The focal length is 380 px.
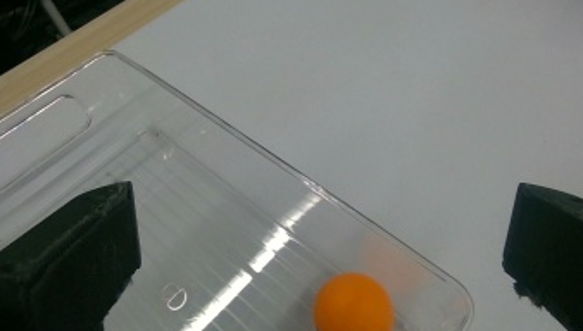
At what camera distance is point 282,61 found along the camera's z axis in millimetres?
351

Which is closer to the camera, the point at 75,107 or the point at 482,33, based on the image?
the point at 75,107

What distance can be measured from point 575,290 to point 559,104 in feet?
0.91

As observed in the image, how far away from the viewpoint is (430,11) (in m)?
0.37

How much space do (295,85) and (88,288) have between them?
0.928 ft

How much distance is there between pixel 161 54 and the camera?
0.38 metres

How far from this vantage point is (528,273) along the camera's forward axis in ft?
0.27

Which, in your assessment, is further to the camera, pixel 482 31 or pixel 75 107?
pixel 482 31

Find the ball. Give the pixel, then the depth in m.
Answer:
(354, 314), 0.180 m

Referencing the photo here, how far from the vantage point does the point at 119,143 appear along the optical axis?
12.16 inches

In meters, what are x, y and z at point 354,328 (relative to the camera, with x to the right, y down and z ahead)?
(0.030, 0.078, 0.178)

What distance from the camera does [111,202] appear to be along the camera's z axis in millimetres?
74

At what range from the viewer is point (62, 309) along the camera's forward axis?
0.06 meters

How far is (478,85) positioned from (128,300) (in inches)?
12.09

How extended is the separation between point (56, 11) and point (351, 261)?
1.68m

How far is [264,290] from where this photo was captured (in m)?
0.23

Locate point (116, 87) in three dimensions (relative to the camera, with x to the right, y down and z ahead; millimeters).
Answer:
(-126, -56, 268)

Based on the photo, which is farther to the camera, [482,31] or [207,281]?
[482,31]
